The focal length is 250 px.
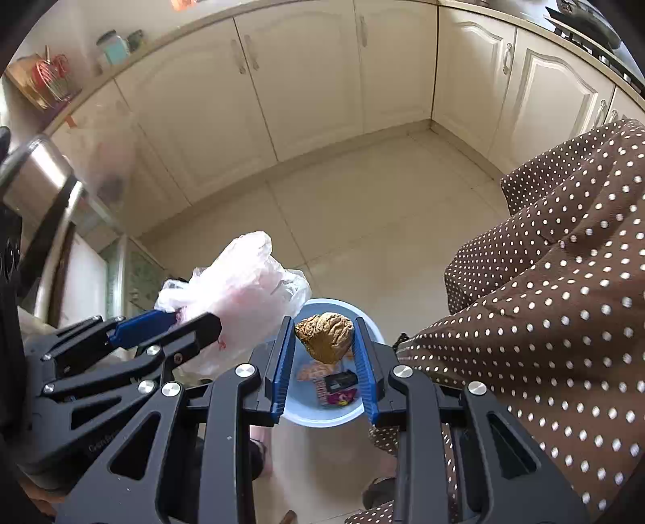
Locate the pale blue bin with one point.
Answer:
(323, 411)

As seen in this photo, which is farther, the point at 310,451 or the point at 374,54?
the point at 374,54

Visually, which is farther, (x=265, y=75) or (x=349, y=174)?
(x=349, y=174)

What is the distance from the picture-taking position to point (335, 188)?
1001 mm

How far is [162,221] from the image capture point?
0.965 metres

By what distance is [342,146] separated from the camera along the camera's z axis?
1.073 metres

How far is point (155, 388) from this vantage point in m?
0.063

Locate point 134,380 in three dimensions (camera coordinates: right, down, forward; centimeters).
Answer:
(-7.7, 4.8, 7.2)

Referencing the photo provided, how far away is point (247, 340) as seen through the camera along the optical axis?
0.147 metres

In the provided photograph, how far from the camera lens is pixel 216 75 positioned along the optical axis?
0.600 metres

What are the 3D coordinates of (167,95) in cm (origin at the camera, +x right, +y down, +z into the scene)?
(-51.4, -55.8, 56.9)

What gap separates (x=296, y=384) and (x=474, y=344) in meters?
0.547

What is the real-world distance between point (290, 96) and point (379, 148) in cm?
52.4

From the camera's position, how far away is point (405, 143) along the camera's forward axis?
111.8 centimetres

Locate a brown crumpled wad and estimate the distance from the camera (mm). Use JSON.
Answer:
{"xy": [325, 337], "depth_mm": 110}

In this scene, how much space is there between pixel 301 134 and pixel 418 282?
739 millimetres

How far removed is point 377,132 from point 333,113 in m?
0.272

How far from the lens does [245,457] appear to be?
47 millimetres

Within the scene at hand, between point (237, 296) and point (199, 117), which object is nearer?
point (237, 296)
